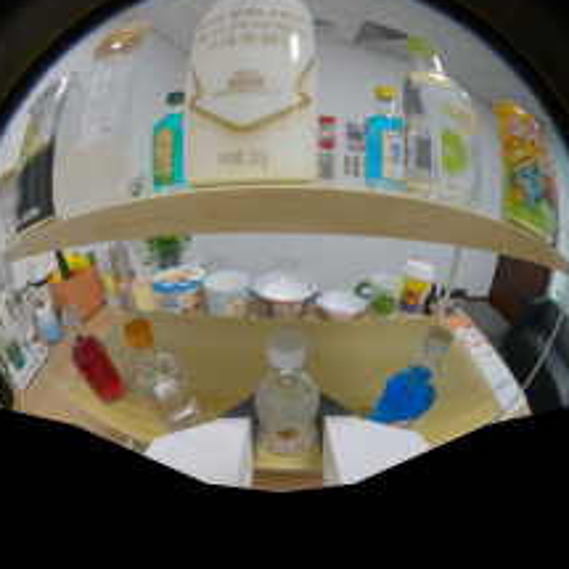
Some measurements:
Question: How far away from the viewer does the tilted blue bottle at column 408, row 390 sit? Report lengths in inches.
Answer: 4.7

Question: Please tell me the depth of the red bottle at column 96, row 369 as seen from the camera. Report lengths in inches.
Answer: 5.3

Question: Can you tell if the blue-capped bottle at column 385, row 138 is more than 3.8 inches away from the camera? True or false?
Answer: True.

